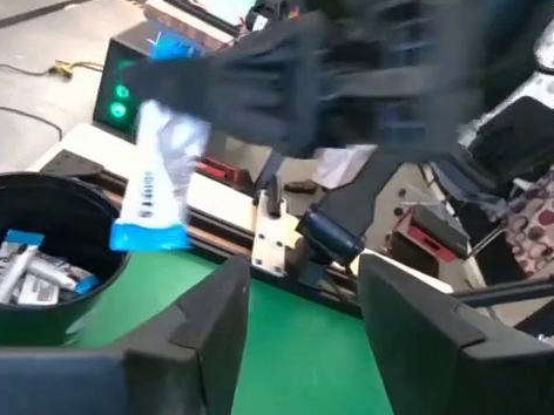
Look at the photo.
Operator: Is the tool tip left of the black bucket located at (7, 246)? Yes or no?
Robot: no
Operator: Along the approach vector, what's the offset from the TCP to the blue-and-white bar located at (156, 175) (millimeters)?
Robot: about 64 millimeters
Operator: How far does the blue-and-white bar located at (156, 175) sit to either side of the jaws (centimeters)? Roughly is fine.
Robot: left: 6 centimeters
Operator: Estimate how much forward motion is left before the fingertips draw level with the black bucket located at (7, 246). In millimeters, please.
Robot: about 218 millimeters
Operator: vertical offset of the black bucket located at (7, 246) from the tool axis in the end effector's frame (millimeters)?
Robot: down: 98 millimeters
